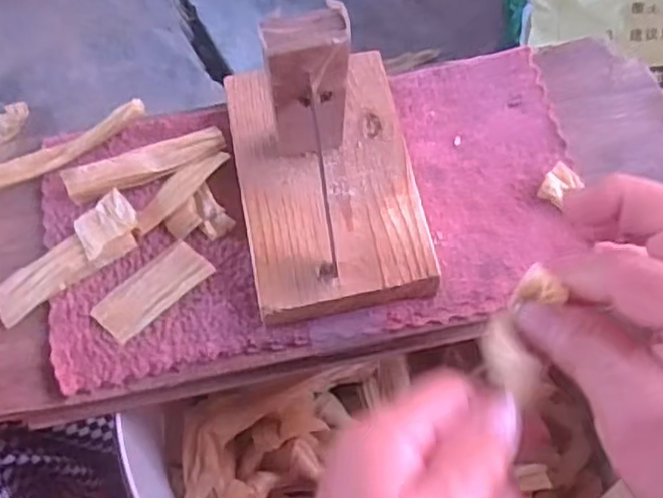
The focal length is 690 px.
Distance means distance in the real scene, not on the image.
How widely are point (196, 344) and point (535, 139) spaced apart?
0.213 metres

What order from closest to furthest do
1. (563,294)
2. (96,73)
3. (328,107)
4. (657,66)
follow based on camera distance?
(563,294) < (328,107) < (657,66) < (96,73)

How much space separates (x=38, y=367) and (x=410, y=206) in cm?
20.3

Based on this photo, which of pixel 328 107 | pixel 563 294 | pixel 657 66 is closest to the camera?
pixel 563 294

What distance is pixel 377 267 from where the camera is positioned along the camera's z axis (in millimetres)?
339

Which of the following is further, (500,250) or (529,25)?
(529,25)

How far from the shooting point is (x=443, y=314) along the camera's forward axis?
1.135ft

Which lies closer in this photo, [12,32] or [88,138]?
[88,138]

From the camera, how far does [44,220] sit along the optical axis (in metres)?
0.375

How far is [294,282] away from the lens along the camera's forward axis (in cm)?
33.7

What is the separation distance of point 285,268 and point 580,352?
0.151 m

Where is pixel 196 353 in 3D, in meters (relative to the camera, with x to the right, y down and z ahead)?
(-0.067, 0.051, 0.342)

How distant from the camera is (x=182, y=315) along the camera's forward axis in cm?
35.0

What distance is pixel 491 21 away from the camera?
82.7 cm

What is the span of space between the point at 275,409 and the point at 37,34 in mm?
658

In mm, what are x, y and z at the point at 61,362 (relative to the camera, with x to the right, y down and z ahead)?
(-132, 55, 338)

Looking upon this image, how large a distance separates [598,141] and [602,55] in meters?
0.058

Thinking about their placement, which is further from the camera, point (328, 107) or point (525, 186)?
point (525, 186)

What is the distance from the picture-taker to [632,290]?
0.762 ft

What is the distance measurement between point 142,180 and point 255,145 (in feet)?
0.217

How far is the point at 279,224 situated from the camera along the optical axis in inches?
13.77

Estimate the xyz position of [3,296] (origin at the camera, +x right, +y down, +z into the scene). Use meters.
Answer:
(-0.169, 0.024, 0.356)

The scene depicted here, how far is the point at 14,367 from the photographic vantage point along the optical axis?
0.345 m
